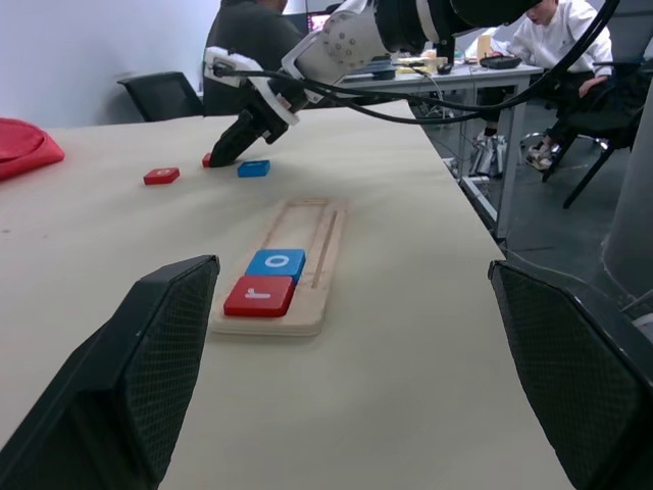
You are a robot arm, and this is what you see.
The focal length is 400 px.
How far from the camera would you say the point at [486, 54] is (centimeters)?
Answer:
131.6 cm
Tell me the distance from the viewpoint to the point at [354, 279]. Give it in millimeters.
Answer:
227 mm
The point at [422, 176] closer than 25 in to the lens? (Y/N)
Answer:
Y
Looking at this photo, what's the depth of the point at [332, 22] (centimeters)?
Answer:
34.6 cm
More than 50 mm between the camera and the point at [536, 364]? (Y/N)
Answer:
Y
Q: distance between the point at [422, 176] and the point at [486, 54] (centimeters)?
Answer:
120.0 cm
